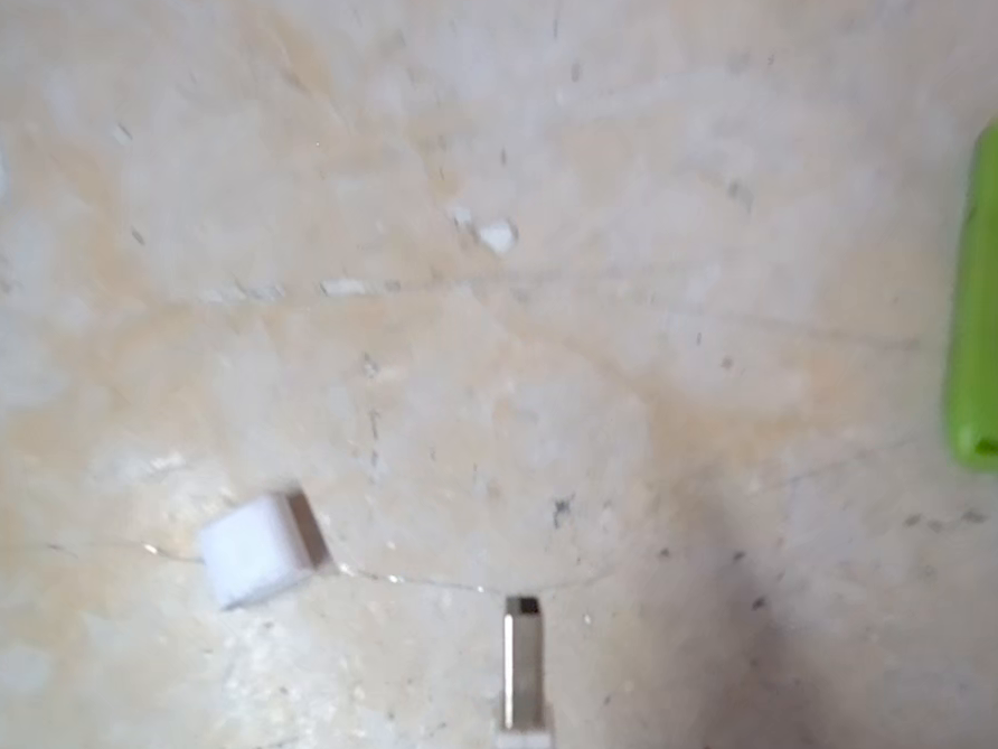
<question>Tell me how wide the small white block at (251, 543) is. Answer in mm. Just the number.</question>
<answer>20</answer>
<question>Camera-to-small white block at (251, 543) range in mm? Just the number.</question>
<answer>146</answer>
